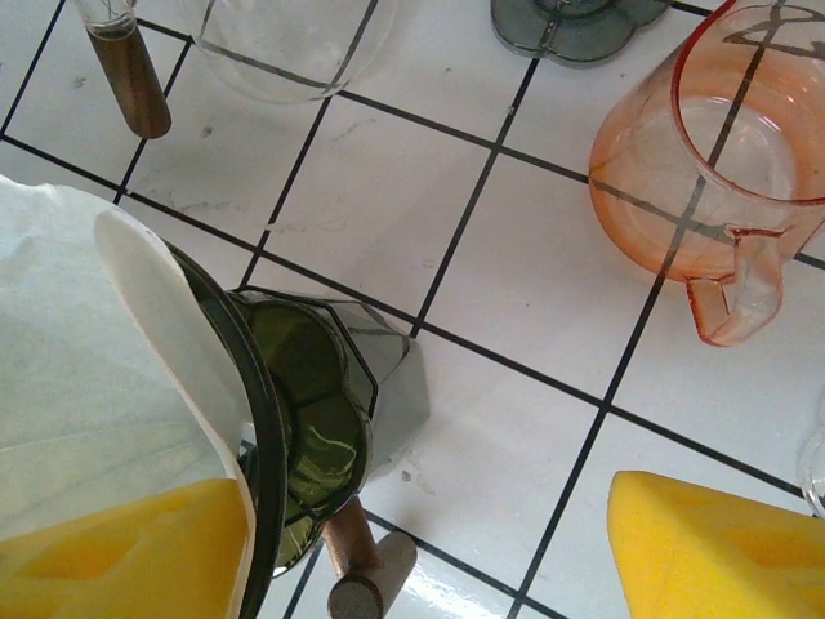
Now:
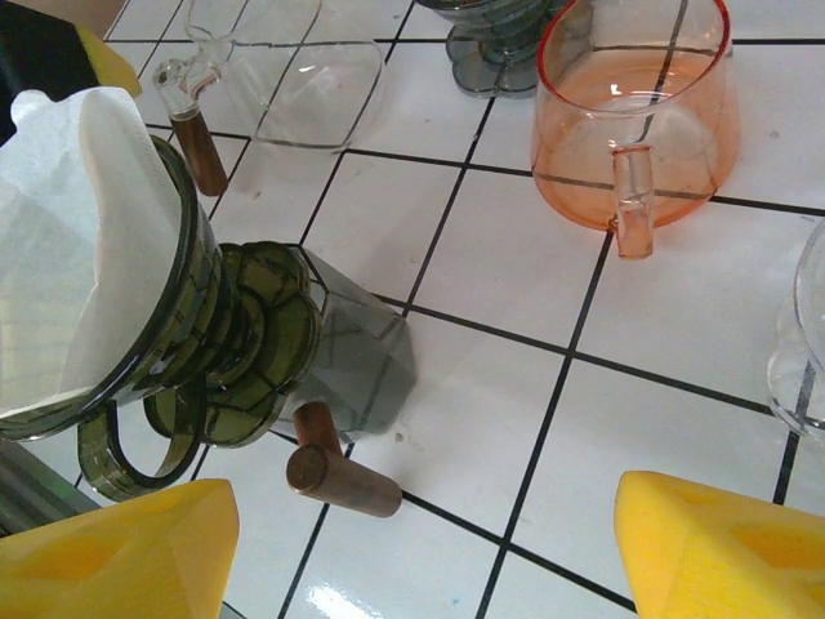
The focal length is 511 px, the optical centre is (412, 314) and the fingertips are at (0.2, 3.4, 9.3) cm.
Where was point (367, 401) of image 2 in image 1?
[379, 451]
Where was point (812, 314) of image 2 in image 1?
out of view
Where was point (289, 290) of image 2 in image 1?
[325, 381]
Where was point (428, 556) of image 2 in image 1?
[438, 604]
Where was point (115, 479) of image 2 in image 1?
out of view
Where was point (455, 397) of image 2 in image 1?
[472, 439]
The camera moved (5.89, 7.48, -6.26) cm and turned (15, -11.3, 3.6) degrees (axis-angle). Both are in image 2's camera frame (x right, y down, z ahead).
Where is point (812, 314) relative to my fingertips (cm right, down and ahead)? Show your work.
Same point in image 1: out of view, so can't triangulate
Estimated depth ~ 15.8 cm
Right of the camera ~ 12.6 cm
Down from the camera ~ 0.0 cm
Offset = (right, down, depth) - fingertips = (12.6, 0.0, 15.8) - (0.2, 3.4, 9.3) = (12.4, -3.4, 6.5) cm
Is that point where the fingertips would close? no
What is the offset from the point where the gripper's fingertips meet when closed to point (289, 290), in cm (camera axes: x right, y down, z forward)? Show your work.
Same point in image 1: (325, 381)
Lens distortion: small
Corrected for the turn = (325, 381) rotated by (-15, 11.3, -3.6) degrees = (434, 526)
Disparity in y = 526 - 290 = 236 px
Pixels from centre = 526 - 314 = 212 px
Depth = (focal length * move down - pixels from centre * move ahead) / disparity = (511 * 7.48 - 212 * (-6.26)) / 236 = (3822.28 - (-1327.12)) / 236 = 5149.4 / 236 = 21.8 cm
Right of the camera = (x - centre x) * depth / focal length = (289 - 412) * 21.8 / 511 = -5.2 cm
Down from the camera = (y - centre y) * depth / focal length = (290 - 314) * 21.8 / 511 = -1.0 cm
Offset = (right, down, depth) - fingertips = (-5.2, -1.0, 21.8) - (0.2, 3.4, 9.3) = (-5.4, -4.4, 12.5) cm
Is that point where the fingertips would close? no
